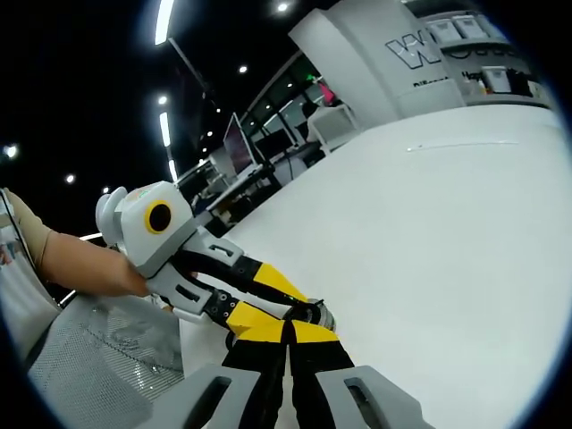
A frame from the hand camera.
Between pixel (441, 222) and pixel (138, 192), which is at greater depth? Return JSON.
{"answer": "pixel (441, 222)"}
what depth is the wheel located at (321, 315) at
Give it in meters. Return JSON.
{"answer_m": 0.128}
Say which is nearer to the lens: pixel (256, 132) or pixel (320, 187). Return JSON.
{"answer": "pixel (320, 187)"}
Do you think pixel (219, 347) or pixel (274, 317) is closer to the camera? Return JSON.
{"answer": "pixel (274, 317)"}
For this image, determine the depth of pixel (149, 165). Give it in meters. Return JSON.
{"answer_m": 2.982}
